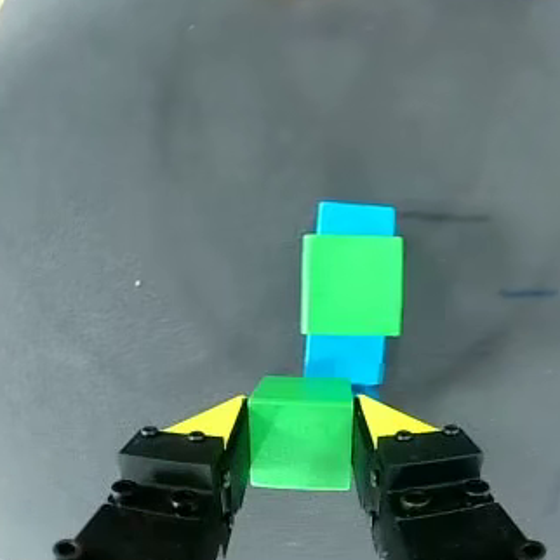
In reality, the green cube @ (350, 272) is 3.0 cm wide.
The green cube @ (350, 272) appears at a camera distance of 10.8 cm.
